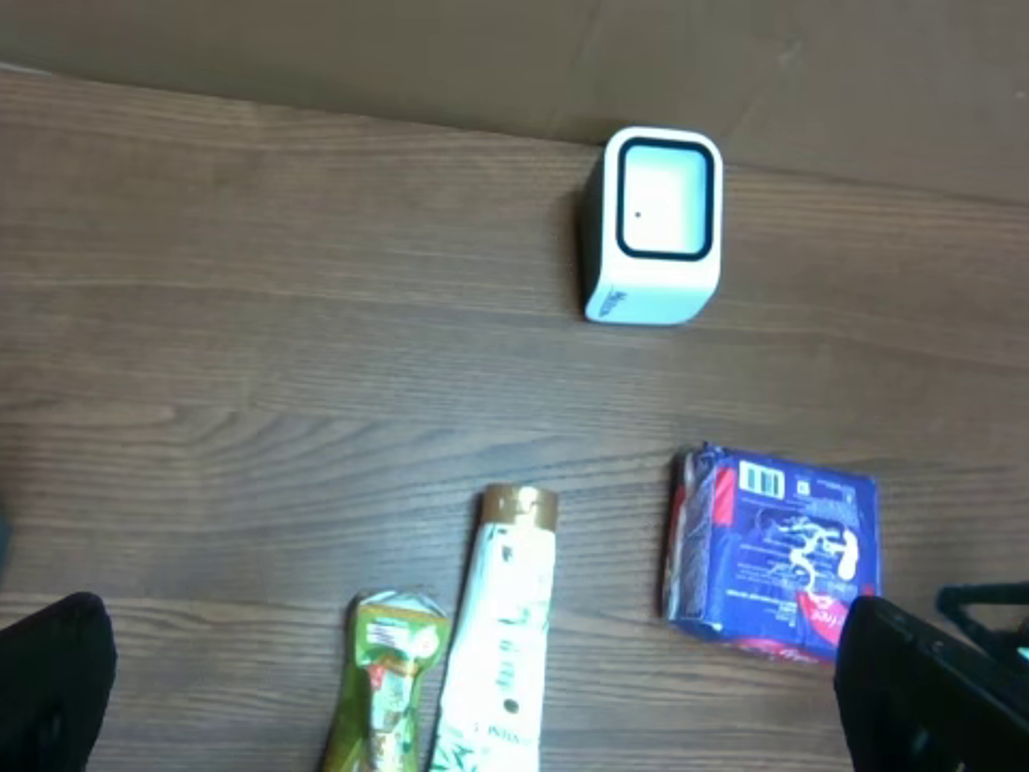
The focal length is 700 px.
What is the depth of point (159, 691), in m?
0.41
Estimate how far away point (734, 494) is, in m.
0.45
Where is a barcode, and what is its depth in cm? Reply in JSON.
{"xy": [759, 481], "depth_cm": 45.2}
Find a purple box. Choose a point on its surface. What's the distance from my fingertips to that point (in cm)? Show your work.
Where the fingertips would meet: at (461, 635), depth ≈ 9.5 cm
Purple box: at (774, 539), depth ≈ 43.8 cm
Forward = object depth − fingertip depth = 43.8 − 9.5 = 34.3 cm
Right of the fingertips ≈ 19.4 cm
Down from the fingertips ≈ 6.2 cm
Total distance = √(forward² + right² + down²) = √(34.3² + 19.4² + 6.2²) = 39.9 cm
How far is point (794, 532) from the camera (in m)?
0.44
